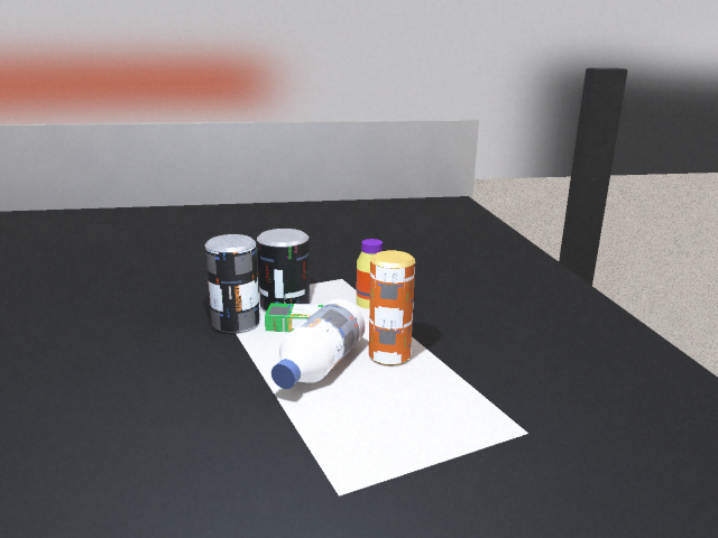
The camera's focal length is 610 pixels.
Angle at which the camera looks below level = 21 degrees
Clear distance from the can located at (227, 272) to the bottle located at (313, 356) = 94 millimetres
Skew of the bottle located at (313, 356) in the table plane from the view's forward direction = 24 degrees
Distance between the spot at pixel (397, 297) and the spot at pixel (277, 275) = 213 millimetres
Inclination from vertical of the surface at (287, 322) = 1 degree
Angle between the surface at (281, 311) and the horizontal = 2 degrees
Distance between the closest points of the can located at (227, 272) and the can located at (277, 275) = 18 millimetres
